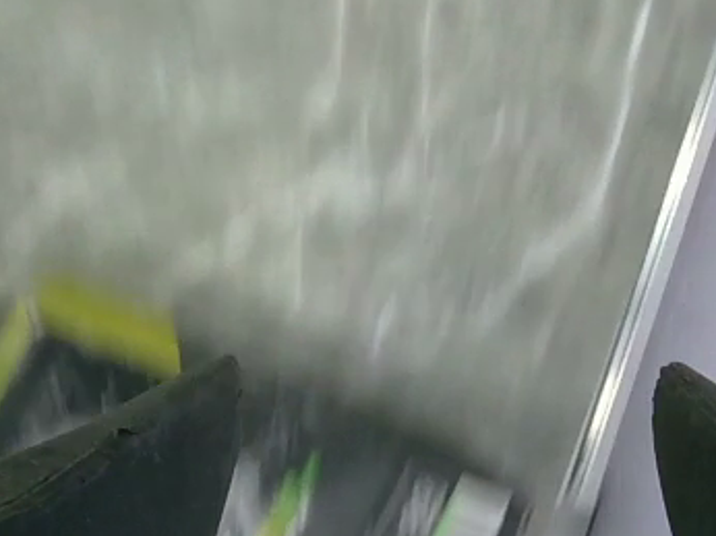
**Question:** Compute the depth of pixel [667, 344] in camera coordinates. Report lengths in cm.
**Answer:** It's roughly 36.1 centimeters from the lens.

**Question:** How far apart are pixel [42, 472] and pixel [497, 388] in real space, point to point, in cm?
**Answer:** Straight line: 26.1 centimeters.

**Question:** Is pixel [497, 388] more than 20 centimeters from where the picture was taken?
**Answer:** Yes

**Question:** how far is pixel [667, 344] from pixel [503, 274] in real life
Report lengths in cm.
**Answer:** Estimated: 9.5 centimeters.

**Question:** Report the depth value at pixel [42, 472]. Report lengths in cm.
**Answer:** Pixel [42, 472] sits about 9.6 centimeters away.

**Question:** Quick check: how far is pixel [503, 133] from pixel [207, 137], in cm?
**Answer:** It's about 11.2 centimeters.

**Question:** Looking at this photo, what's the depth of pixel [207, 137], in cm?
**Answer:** Roughly 28.7 centimeters.

